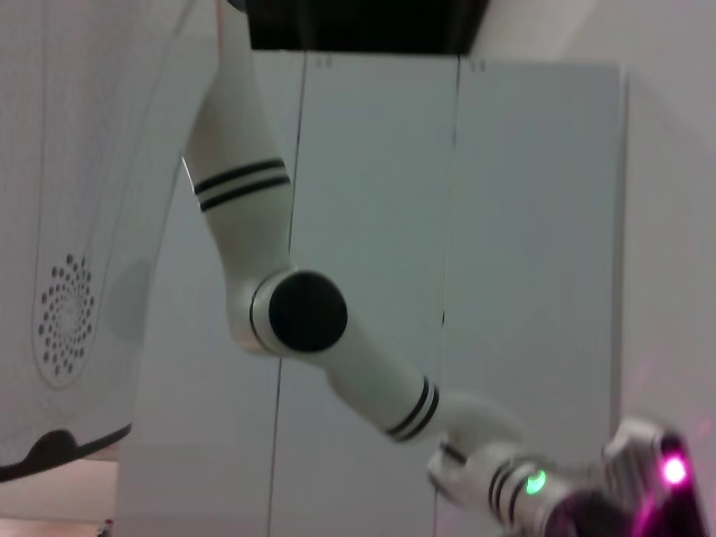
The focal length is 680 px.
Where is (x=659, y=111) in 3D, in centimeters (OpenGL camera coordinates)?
(57.7, 31.5, -134.2)

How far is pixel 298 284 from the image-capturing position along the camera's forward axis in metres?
0.497

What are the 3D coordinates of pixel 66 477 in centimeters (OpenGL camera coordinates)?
(-168.4, -115.9, -385.6)

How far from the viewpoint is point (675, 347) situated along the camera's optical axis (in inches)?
47.63

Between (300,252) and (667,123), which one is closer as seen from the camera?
(667,123)

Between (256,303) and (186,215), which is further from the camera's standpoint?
(186,215)

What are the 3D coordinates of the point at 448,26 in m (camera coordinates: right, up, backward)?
(0.472, 1.404, -3.895)

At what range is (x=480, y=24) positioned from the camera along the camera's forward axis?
344.9 cm

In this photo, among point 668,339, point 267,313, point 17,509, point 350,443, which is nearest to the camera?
point 267,313

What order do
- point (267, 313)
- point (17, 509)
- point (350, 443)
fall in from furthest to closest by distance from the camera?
point (17, 509) > point (350, 443) > point (267, 313)

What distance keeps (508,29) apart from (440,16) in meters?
1.366

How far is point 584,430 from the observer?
1.462m

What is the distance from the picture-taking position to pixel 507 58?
2748 millimetres

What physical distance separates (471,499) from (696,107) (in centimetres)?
95.8

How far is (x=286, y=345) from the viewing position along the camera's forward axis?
495 mm

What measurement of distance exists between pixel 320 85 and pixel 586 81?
611 mm

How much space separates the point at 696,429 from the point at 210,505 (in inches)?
40.63

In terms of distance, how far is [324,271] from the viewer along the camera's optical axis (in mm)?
1584

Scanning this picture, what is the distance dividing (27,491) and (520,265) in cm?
317.8

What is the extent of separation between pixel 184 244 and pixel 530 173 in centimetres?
82.4

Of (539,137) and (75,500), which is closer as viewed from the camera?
(539,137)

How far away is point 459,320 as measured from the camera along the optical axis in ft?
5.012

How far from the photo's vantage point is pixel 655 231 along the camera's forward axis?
1.322 metres
